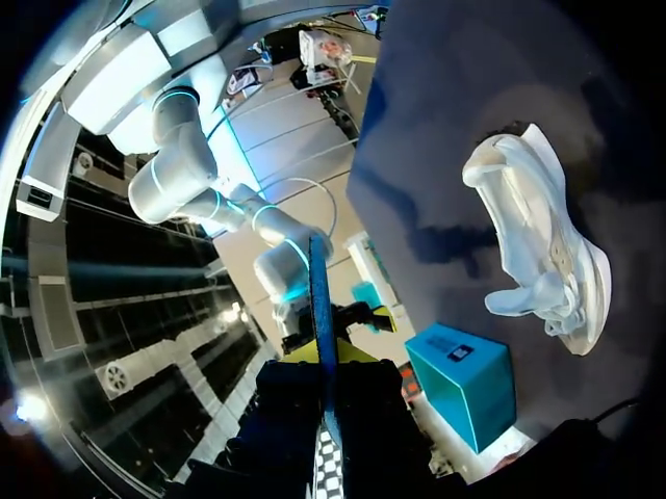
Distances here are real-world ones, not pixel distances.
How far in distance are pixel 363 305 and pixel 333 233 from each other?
189.9cm

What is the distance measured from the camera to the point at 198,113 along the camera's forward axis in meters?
0.354

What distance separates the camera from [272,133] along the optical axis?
2.190 metres

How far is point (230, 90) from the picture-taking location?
6.535 ft

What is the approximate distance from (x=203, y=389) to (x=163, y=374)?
1150mm

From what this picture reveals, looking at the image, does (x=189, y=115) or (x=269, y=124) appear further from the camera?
(x=269, y=124)

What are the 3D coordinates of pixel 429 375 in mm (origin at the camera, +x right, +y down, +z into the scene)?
(358, 442, 659)

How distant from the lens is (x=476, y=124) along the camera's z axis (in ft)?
0.711

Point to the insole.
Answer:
(322, 313)

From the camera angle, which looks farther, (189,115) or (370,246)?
(370,246)

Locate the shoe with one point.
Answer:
(542, 239)

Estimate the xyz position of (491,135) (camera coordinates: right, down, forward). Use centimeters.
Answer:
(21.4, -15.9, 20.3)

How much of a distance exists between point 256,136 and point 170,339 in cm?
445.6

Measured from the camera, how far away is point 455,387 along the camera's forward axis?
0.614 m

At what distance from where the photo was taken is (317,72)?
5.732ft

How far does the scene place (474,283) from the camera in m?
0.398

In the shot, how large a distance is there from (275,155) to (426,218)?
85.18 inches

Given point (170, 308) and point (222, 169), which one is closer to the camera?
point (222, 169)

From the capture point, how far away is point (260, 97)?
2.143 m
